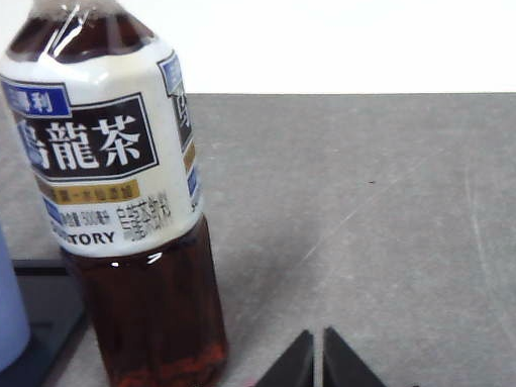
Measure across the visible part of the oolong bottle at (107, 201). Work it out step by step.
Physical size ≈ 6.0 cm
Opposite edges: (50, 223), (195, 168)
Apparent size = √((195 - 50)² + (223 - 168)²) = 155 px
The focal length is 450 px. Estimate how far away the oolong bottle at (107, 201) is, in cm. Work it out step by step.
Depth = focal length × physical size / apparent size = 450 × 6.0 / 155 = 17.4 cm
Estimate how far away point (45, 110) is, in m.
0.150
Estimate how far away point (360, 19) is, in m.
0.626
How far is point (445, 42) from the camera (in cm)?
64.5
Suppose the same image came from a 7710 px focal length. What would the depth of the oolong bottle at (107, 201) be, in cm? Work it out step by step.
Depth = focal length × physical size / apparent size = 7710 × 6.0 / 155 = 298.5 cm
